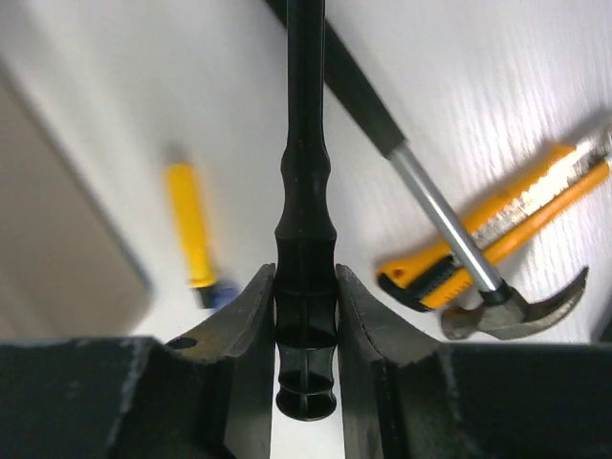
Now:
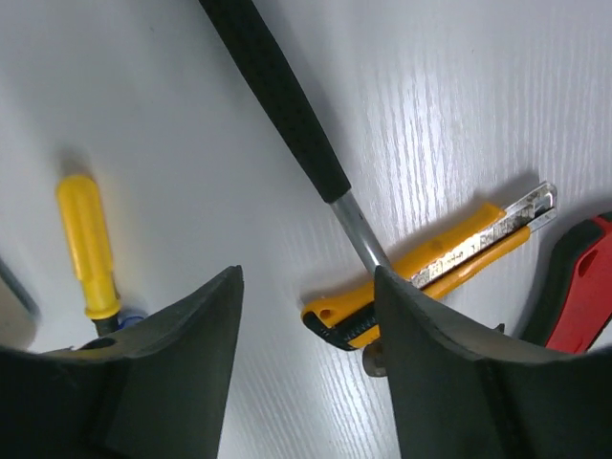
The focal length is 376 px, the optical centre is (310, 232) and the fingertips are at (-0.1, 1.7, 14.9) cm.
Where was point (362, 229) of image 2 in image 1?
[427, 188]
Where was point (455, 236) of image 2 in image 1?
[523, 182]
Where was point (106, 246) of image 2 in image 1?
[203, 223]
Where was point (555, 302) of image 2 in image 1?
out of view
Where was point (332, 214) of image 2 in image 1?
[393, 173]
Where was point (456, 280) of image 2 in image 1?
[530, 230]
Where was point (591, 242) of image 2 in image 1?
out of view
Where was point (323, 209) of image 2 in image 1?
[385, 169]
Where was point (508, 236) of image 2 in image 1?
[584, 177]
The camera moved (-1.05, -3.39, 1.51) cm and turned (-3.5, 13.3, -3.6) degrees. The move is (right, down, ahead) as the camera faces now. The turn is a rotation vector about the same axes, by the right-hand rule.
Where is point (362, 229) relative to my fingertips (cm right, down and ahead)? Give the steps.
Same point in image 1: (427, 188)
Lens distortion: small
Corrected for the turn = (427, 188) rotated by (3.5, -13.3, 3.6) degrees = (340, 171)
Parallax in y = 171 - 229 = -58 px
Pixels from centre = 171 - 232 = -61 px
Depth = (focal length · move down - pixels from centre · move ahead) / parallax = (376 · (-3.39) - (-61) · 1.51) / (-58) = (-1274.64 - (-92.11)) / (-58) = -1182.53 / (-58) = 20.4 cm
Right of the camera = (x - centre x) · depth / focal length = (362 - 310) · 20.4 / 376 = 2.8 cm
Down from the camera = (y - centre y) · depth / focal length = (229 - 232) · 20.4 / 376 = -0.2 cm
From the fingertips = (right, down, depth) - fingertips = (2.8, -0.2, 20.4) - (-0.1, 1.7, 14.9) = (2.9, -1.9, 5.5) cm
Between the fingers? no
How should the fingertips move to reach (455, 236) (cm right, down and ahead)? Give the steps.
Same point in image 1: (523, 182)
Lens distortion: small
Corrected for the turn = (523, 182) rotated by (3.5, -13.3, 3.6) degrees = (424, 174)
Parallax in y = 174 - 236 = -62 px
Pixels from centre = 174 - 232 = -58 px
Depth = (focal length · move down - pixels from centre · move ahead) / parallax = (376 · (-3.39) - (-58) · 1.51) / (-62) = (-1274.64 - (-87.58)) / (-62) = -1187.06 / (-62) = 19.1 cm
Right of the camera = (x - centre x) · depth / focal length = (455 - 310) · 19.1 / 376 = 7.4 cm
Down from the camera = (y - centre y) · depth / focal length = (236 - 232) · 19.1 / 376 = 0.2 cm
From the fingertips = (right, down, depth) - fingertips = (7.4, 0.2, 19.1) - (-0.1, 1.7, 14.9) = (7.5, -1.5, 4.2) cm
Between the fingers? no
